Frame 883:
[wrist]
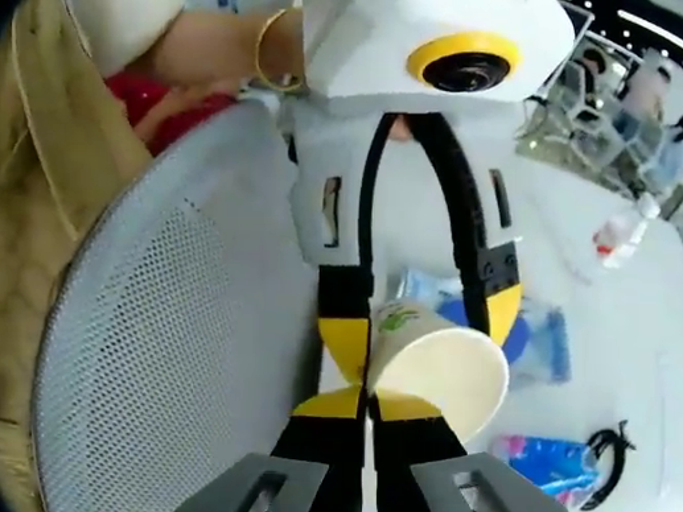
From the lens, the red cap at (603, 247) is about 245 millimeters away.
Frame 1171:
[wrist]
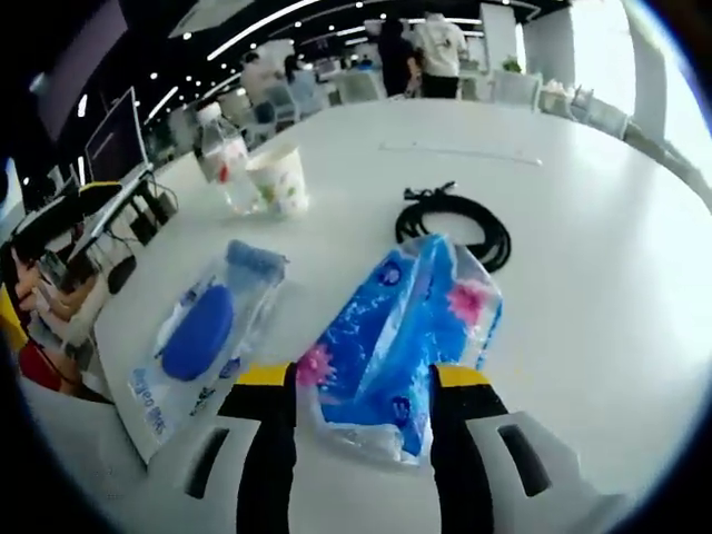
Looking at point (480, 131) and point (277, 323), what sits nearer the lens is point (277, 323).
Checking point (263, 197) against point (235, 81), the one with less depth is point (263, 197).
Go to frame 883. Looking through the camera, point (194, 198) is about 163 millimeters away.
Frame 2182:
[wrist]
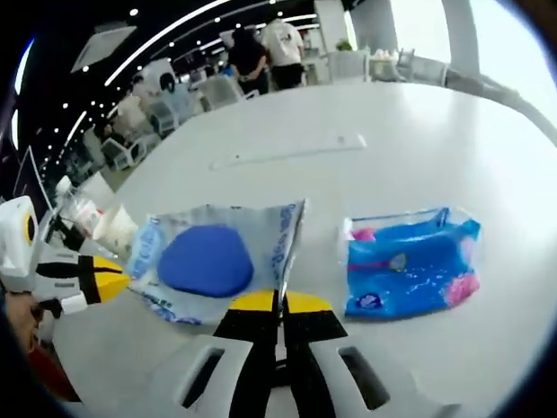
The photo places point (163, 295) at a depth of 151 millimeters.
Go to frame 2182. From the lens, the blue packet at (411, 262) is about 120 millimeters away.
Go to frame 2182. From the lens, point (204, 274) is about 156 millimeters away.
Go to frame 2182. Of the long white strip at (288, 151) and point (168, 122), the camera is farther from point (168, 122).
